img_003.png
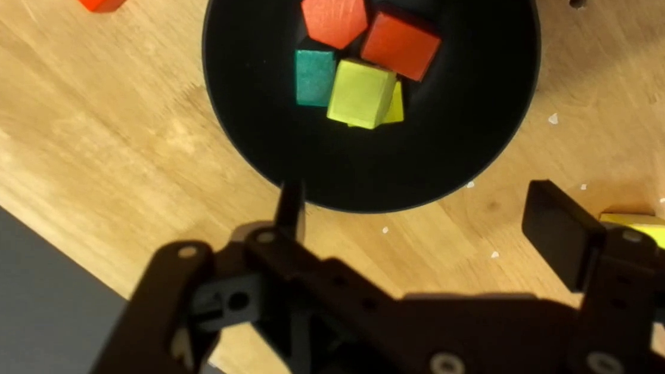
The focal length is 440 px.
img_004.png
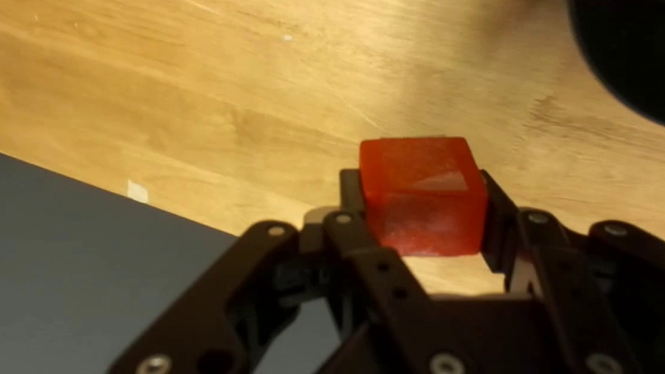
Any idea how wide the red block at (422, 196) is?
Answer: roughly 4.0 centimeters
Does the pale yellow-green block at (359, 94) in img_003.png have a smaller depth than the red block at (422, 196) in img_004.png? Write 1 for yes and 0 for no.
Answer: 0
